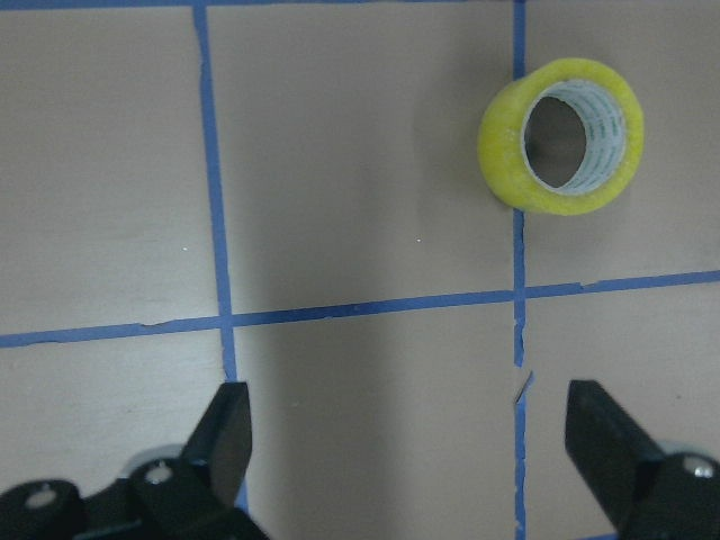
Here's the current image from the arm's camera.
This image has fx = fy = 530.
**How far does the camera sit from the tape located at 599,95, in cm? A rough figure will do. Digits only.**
38

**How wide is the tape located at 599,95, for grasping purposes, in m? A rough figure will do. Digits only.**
0.12

